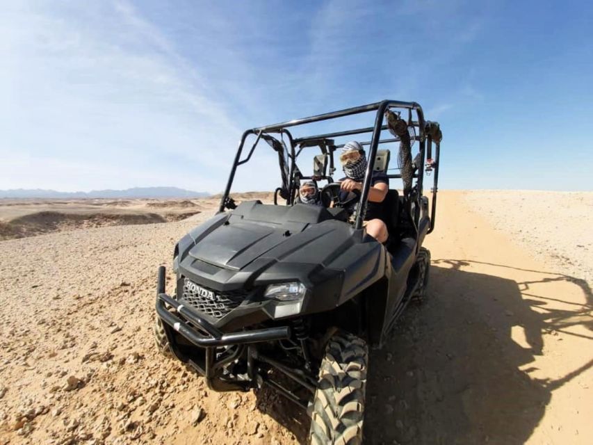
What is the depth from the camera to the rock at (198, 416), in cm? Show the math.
Opposite edges: (197, 406), (197, 424)
Real size parallel to the image plane ≈ 13.0 cm
Apparent size = 424 − 406 = 18 px
Focal length ≈ 300 px
Depth = focal length × real size / apparent size = 300 × 13.0 / 18 = 216.7 cm
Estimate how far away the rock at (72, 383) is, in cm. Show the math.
Opposite edges: (65, 383), (83, 383)
Real size parallel to the image plane ≈ 15.8 cm
Apparent size = 83 − 65 = 18 px
Depth = focal length × real size / apparent size = 300 × 15.8 / 18 = 263.3 cm
